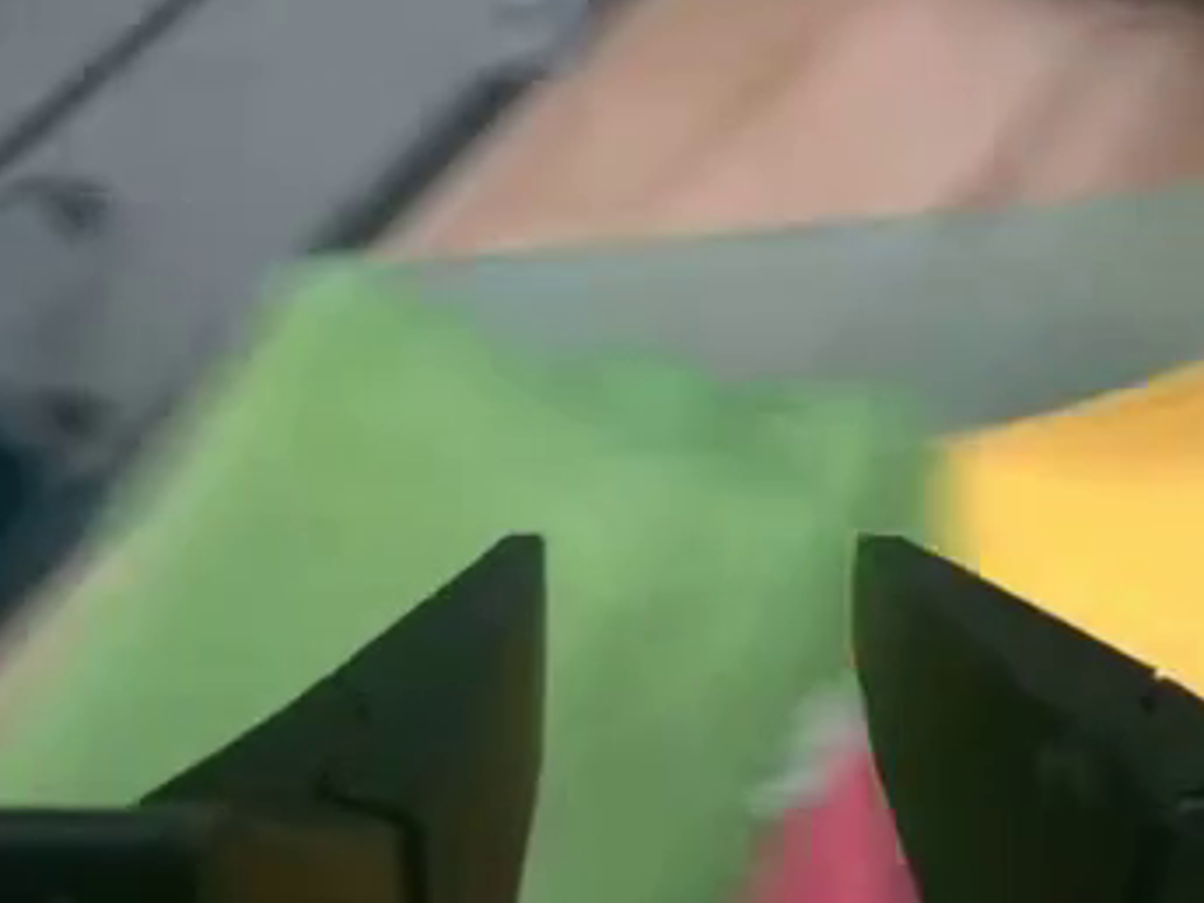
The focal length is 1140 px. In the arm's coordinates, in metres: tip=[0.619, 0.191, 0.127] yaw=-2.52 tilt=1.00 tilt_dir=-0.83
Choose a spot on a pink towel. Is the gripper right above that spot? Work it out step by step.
Pink towel: at (817, 901)
Spot straight below the gripper: (759, 868)
Gap right in the picture: about 0.010 m
Gap up in the picture: about -0.006 m
Picture right, in the arm's axes = (cos(yaw), sin(yaw)) = (cos(-2.52), sin(-2.52)) = (-0.813, -0.582)
Picture up, in the arm's axes = (-sin(yaw), cos(yaw)) = (0.582, -0.813)
Move = gap right * picture right + gap up * picture up = 0.010 * (-0.813, -0.582) + (-0.006) * (0.582, -0.813) = (-0.012, -0.001) m
Target = tip + move = (0.619, 0.191) + (-0.012, -0.001) = (0.607, 0.190) m
Length of the move = sqrt((-0.012)^2 + (-0.001)^2) = 0.012 m
Lined up (within 0.02 m)? 0.012 < 0.02, so yes
